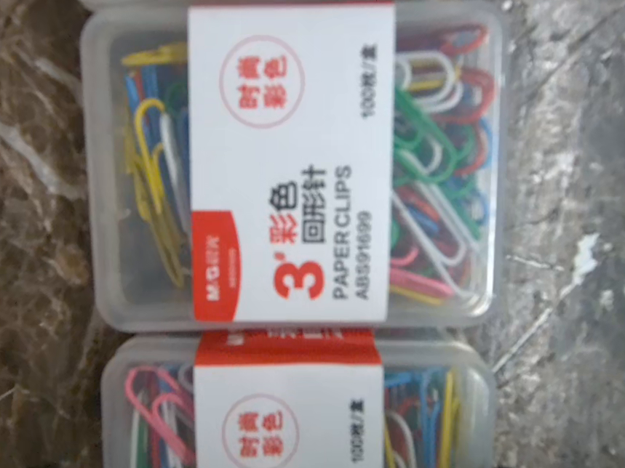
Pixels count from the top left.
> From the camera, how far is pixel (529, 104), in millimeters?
approximately 106 mm
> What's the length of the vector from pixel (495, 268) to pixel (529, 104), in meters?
approximately 0.039 m
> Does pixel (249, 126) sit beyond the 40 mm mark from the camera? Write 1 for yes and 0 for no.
1
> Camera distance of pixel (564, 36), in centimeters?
approximately 10.4 cm
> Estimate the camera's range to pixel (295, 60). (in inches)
approximately 3.0 in
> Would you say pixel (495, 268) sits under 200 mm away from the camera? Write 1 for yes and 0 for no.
1
